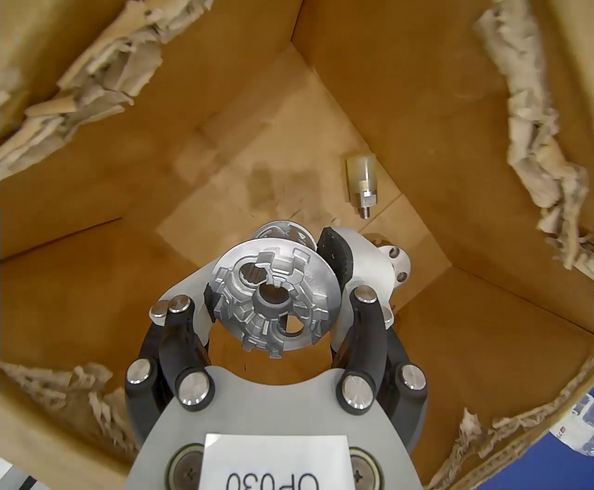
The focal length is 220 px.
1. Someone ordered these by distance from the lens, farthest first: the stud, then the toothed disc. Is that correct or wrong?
correct
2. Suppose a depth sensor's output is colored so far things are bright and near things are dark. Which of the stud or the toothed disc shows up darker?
the toothed disc
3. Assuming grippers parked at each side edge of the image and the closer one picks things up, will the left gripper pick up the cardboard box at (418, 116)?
no
